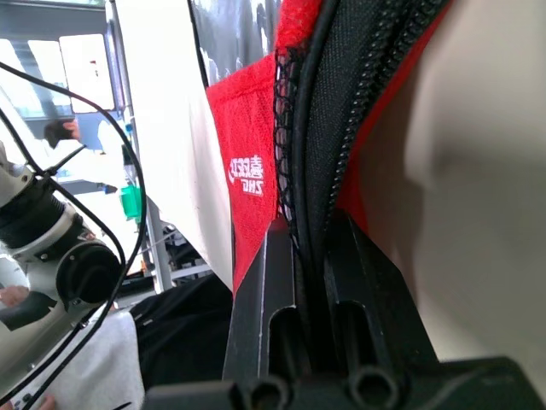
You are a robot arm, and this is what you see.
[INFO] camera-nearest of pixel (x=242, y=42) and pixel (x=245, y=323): pixel (x=245, y=323)
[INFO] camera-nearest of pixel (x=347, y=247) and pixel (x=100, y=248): pixel (x=347, y=247)
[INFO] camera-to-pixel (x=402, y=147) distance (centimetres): 8
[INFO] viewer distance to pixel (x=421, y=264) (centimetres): 8
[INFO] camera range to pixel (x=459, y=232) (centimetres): 8
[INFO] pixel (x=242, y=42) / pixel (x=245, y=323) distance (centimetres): 12
